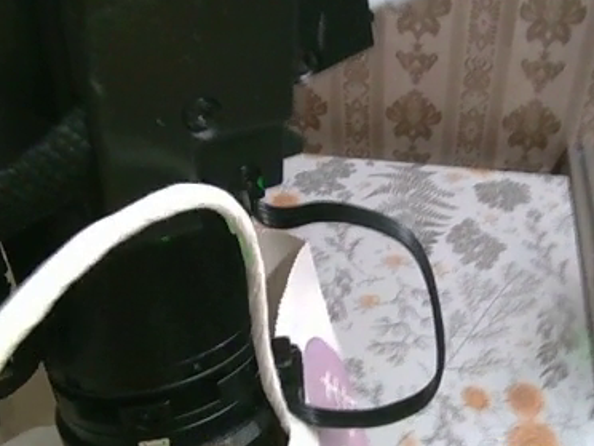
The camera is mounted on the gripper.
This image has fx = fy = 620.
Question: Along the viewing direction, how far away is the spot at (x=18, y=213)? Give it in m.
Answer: 0.108 m

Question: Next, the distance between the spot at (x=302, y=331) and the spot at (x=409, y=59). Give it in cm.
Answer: 56.7 cm

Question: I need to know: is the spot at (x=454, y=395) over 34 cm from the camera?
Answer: yep

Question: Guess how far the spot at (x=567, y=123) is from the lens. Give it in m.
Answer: 0.706 m

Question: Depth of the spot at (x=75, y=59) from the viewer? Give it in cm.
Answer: 8.9 cm

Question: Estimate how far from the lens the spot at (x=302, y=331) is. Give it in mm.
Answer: 202 mm

